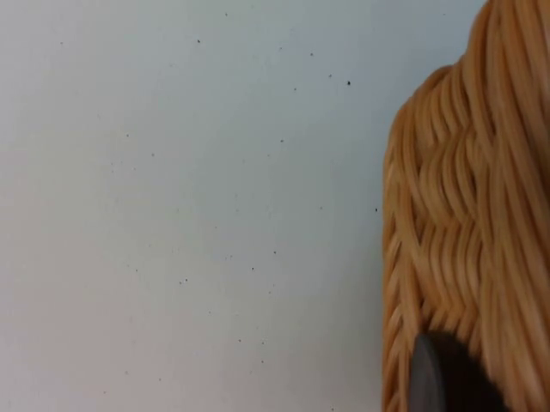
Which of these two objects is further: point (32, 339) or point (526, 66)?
point (32, 339)

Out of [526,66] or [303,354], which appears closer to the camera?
[526,66]

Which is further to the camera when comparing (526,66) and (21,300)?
(21,300)

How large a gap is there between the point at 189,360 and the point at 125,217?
63 mm

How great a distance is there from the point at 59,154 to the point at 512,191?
173mm

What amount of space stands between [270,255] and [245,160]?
0.147 feet

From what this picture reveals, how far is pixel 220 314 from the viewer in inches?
8.80

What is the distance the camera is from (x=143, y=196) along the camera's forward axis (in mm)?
220

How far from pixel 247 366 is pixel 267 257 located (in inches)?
1.86

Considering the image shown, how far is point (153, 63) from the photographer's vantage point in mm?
236

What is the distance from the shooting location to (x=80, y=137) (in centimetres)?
21.3

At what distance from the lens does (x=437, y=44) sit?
1.094 ft

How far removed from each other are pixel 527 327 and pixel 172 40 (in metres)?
0.206

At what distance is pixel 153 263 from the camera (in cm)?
21.6

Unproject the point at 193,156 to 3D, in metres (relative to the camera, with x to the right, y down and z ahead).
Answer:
(-0.037, -0.026, 0.233)

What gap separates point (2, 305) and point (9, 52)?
97 millimetres

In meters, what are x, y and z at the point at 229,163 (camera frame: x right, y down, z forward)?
(-0.022, -0.024, 0.237)

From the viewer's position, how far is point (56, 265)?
7.80 inches

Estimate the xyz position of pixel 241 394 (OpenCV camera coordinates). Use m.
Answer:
(-0.015, 0.074, 0.219)

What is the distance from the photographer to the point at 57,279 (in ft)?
0.647

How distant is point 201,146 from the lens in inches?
9.26
